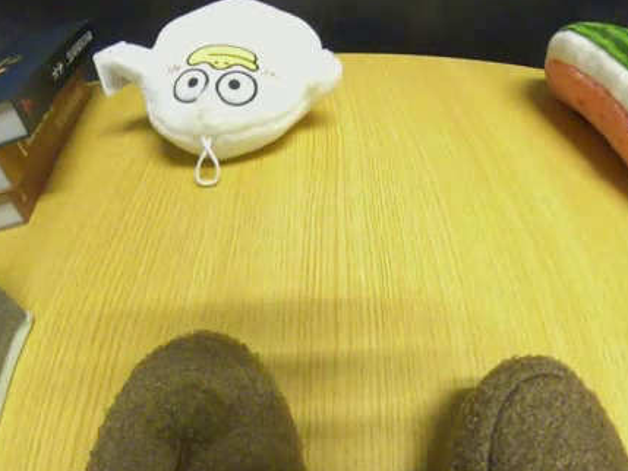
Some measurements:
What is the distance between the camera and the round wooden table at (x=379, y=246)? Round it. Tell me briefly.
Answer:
It's about 30 cm away.
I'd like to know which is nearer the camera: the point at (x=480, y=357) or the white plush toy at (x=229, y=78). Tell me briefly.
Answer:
That's the point at (x=480, y=357).
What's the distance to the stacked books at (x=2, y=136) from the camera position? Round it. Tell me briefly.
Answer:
Around 29 cm.
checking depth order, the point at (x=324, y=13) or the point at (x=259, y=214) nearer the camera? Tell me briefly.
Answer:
The point at (x=259, y=214), by the look of it.
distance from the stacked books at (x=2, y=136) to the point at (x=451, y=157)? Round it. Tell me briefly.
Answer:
approx 34 cm
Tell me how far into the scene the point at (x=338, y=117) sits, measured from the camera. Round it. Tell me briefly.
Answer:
I'd say 44 cm.
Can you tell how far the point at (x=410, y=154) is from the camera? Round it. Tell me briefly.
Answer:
The camera is 38 cm from the point at (x=410, y=154).
